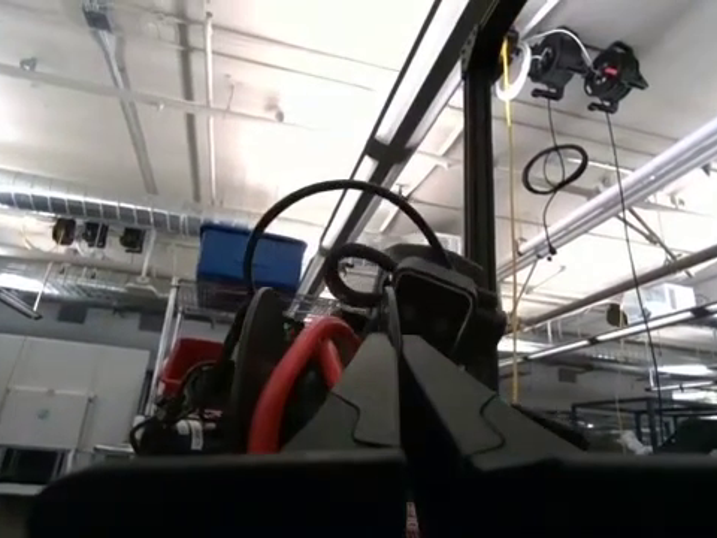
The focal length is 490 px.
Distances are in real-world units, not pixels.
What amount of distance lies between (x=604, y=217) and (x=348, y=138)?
6.026ft

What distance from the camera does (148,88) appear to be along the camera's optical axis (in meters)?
3.08

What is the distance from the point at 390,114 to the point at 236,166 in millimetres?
2082

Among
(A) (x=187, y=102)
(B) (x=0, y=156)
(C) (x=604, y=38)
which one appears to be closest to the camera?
(C) (x=604, y=38)

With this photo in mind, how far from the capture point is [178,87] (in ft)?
10.00

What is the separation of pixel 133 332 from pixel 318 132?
3.38m

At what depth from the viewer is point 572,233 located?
11.627ft

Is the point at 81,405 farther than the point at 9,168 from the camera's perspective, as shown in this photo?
Yes

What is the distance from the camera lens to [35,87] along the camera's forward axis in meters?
3.12

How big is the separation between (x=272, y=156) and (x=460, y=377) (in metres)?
3.62

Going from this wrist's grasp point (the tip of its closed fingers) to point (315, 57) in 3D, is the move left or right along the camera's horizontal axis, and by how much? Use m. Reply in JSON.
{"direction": "left", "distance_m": 0.250}

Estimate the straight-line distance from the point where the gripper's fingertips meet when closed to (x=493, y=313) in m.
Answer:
0.17

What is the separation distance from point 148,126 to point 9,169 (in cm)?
151.7

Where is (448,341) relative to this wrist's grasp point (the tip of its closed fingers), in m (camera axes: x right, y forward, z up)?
(0.039, 0.151, -0.019)

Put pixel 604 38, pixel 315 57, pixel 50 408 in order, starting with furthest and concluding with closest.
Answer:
pixel 50 408
pixel 315 57
pixel 604 38

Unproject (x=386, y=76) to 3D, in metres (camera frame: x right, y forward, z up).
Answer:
(0.159, 2.800, 1.109)

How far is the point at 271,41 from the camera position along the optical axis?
265.1cm

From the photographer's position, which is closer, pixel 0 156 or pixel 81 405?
pixel 0 156

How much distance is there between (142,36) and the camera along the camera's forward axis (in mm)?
2709

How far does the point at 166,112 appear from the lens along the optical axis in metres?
3.27

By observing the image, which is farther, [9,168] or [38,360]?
[38,360]

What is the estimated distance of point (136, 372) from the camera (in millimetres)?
4699

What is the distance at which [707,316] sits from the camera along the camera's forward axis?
14.429 ft

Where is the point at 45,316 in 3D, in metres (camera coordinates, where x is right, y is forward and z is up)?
(-3.324, 5.083, -0.500)

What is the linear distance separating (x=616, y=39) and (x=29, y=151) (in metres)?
4.08

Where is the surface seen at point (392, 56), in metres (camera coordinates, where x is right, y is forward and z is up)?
(0.184, 2.655, 1.167)

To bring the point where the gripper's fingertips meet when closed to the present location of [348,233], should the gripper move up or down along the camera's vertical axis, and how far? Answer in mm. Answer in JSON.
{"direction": "up", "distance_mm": 231}
